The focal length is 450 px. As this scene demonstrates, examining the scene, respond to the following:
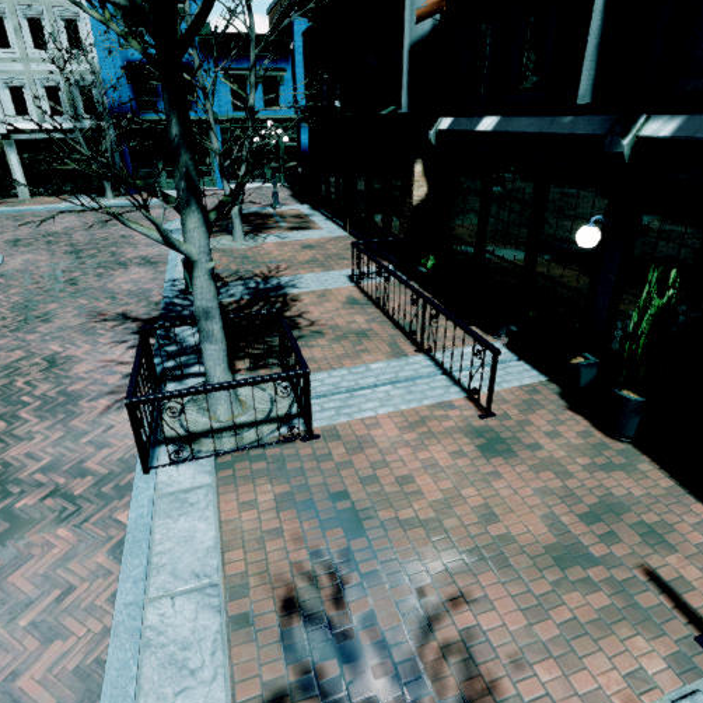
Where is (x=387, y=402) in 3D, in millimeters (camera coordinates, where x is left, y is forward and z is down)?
(-512, 6571, 719)

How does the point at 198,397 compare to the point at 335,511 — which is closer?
the point at 335,511

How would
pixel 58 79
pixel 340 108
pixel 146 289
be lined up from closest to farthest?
pixel 146 289 → pixel 340 108 → pixel 58 79

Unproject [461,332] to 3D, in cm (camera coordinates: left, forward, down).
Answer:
(-210, 863, -39)

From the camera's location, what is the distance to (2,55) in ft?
68.2

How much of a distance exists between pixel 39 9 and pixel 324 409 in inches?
1054

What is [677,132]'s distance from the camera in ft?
16.3

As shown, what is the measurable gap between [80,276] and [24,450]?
785 centimetres

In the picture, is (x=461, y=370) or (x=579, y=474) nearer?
(x=579, y=474)

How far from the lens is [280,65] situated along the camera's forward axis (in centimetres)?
2434

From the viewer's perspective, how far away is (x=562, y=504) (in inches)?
195

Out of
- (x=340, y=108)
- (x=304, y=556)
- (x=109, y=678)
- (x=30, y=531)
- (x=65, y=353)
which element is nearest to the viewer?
(x=109, y=678)

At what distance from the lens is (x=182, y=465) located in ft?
17.9

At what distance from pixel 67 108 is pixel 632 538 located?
26596mm

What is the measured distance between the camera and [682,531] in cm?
465

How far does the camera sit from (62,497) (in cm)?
520

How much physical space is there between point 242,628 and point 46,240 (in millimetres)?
17070

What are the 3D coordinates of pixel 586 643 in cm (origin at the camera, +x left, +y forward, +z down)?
(-184, 374, 228)

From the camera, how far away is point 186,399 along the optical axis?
664 cm

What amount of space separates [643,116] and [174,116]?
5557mm

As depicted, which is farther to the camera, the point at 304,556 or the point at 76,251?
the point at 76,251

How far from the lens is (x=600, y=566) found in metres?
4.32

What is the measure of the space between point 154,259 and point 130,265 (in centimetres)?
74
